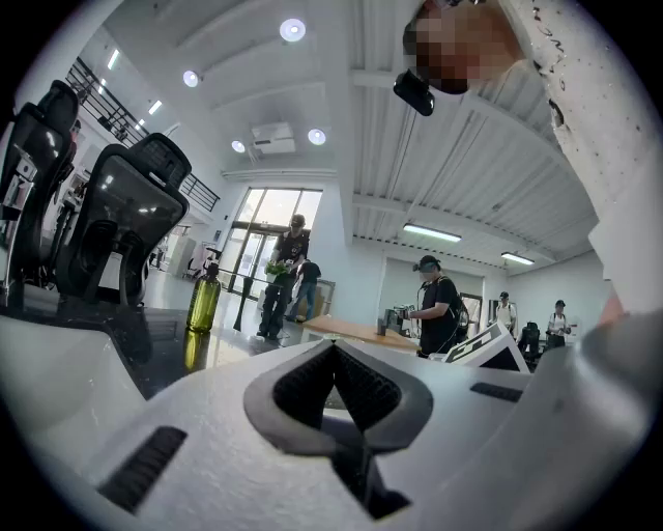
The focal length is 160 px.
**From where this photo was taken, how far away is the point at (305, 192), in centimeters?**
About 563.6cm from the camera.

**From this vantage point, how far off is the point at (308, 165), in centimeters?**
Looks like 486.1cm.

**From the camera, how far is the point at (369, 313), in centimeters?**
About 443.0cm from the camera.

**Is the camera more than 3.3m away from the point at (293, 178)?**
yes

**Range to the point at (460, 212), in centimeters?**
243.5cm, roughly.

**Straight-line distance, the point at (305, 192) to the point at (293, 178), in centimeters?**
About 67.1cm.

